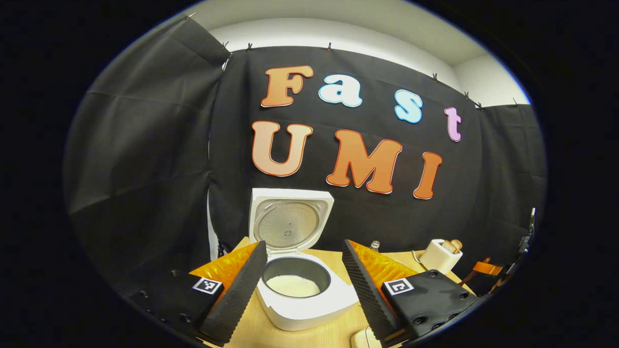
how far between the spot at column 337, row 204 and the spot at column 193, row 201
In inches, please. Return JSON. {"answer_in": 31.6}
How far off is the spot at column 295, row 299 from whoever took this picture? In inches, please. Return JSON. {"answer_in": 11.0}
Given the spot at column 208, row 169 and the spot at column 193, row 201, return the one farther from the camera. Return JSON. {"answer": "spot at column 208, row 169"}
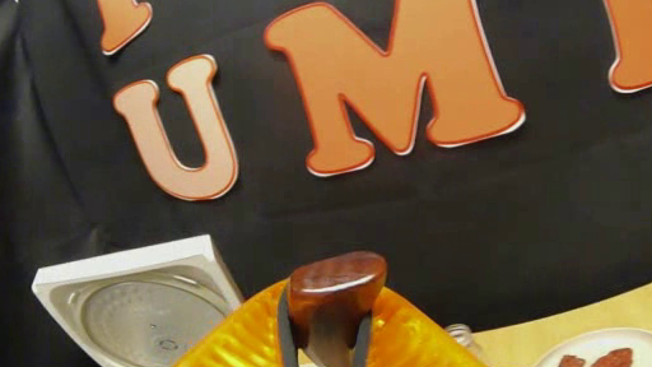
how far between the spot at column 3, row 251 and the spot at column 312, row 57
In inches, please. Return JSON. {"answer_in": 33.8}
How far off is the spot at column 422, row 289 from whoever took this picture? In inches, please. Return JSON. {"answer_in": 28.7}
Given the spot at column 3, row 251 and the spot at column 550, row 251, return the one farther from the camera. Return JSON. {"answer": "spot at column 3, row 251"}
